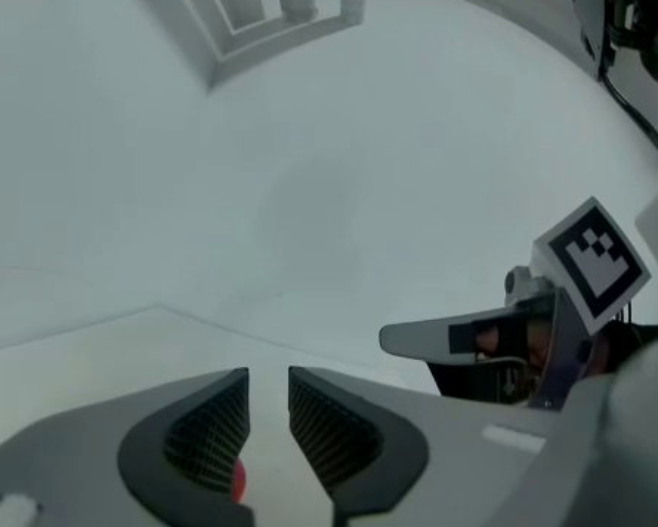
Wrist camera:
How far away from the viewer does the spot at pixel column 269, row 184 sit in millimetres?
=> 646
How far away from the viewer does the spot at pixel column 408, row 228 sit in millimetres?
=> 670
How far away from the viewer does the spot at pixel column 255, row 305 sit in millimetres?
=> 641
How far away from the viewer does the spot at pixel column 305, row 128 sit in millimetres?
=> 655
How far away from the viewer does the spot at pixel column 269, row 452 sit in millimetres?
=> 251
How far away from the viewer does the spot at pixel column 98, row 279 sit in millimetres?
=> 344
